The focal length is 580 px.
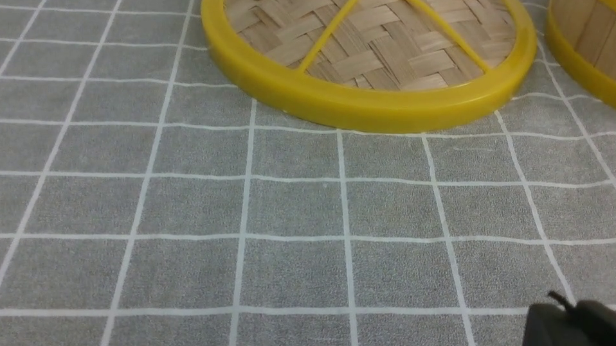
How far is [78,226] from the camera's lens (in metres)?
0.251

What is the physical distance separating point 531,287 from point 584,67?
0.575ft

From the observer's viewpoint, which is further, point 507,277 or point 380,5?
point 380,5

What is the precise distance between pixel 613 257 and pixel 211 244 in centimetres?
18.0

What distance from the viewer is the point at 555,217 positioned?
27.3cm

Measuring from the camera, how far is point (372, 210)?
0.269m

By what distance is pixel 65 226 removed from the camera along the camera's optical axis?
0.822 ft

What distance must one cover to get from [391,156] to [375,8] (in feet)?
0.339

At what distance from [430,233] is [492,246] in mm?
28

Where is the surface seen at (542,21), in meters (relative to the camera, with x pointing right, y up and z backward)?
(0.168, 0.109, -0.415)

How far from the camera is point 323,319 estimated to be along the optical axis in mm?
224

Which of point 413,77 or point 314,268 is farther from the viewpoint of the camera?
point 413,77

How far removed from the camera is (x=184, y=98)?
32.2 centimetres

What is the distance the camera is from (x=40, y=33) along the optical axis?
1.174ft

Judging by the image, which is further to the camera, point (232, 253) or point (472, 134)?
point (472, 134)

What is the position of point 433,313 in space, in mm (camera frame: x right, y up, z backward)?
(50, -57, -229)

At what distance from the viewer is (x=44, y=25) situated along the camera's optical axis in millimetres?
364
